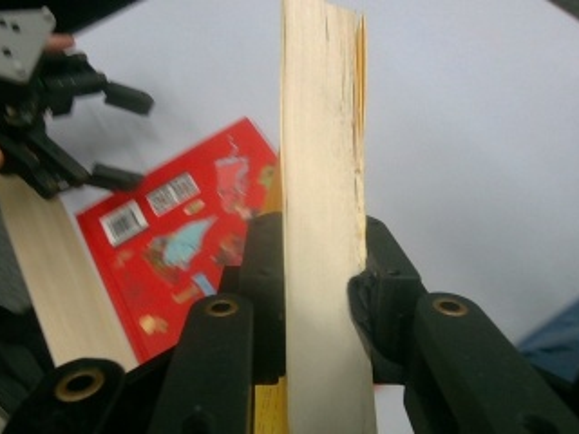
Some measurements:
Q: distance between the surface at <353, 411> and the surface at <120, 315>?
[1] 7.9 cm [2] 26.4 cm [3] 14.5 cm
2
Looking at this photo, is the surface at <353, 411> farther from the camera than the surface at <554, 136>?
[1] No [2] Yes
1
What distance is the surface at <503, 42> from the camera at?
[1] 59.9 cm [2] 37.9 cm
2
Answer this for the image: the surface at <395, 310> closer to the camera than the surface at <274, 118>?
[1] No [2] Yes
2
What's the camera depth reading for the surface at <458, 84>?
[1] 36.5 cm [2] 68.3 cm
1
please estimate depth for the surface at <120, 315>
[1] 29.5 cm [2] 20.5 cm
1
